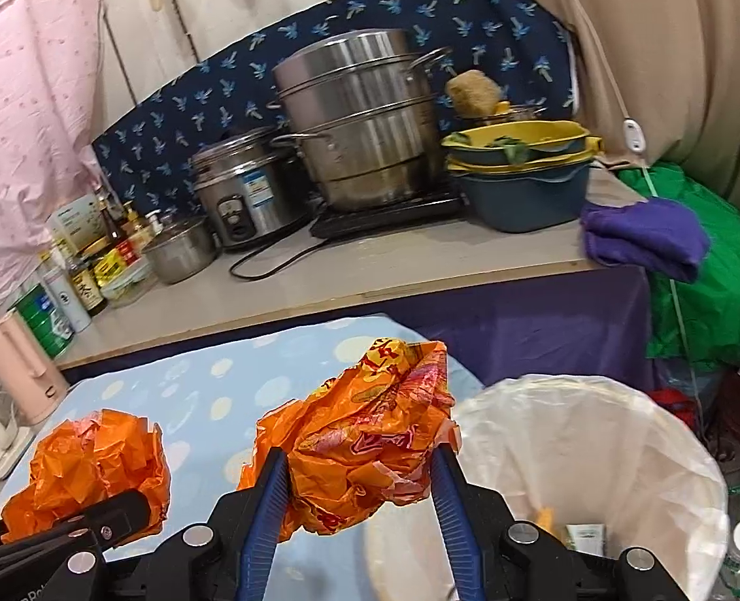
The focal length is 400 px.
Is distance camera to the spot at pixel <433, 232> smaller than 100 centimeters? Return a boolean.
Answer: True
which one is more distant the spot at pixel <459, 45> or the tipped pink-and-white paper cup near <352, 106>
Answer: I'd need a view that shows the tipped pink-and-white paper cup, and this one doesn't.
Please tell me the depth of the white bin near <686, 475> as seen from the camera.
Answer: Around 19.8 centimeters.
I'd like the distance from the camera to the spot at pixel <395, 400>.
Answer: Around 11.0 centimeters.
What's the as-the-crow-flies distance from the spot at pixel <663, 317> to the printed orange wrapper near <372, 436>?
Answer: About 68.3 centimeters.
